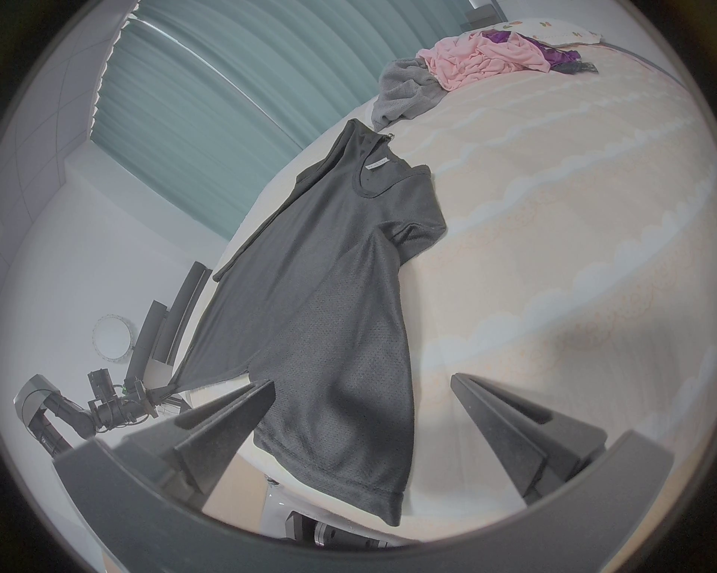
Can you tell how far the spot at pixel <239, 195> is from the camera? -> Its depth is about 178.0 centimetres.
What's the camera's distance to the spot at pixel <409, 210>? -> Somewhere near 14.8 centimetres.
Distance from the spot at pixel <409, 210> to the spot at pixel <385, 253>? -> approx 5.0 centimetres
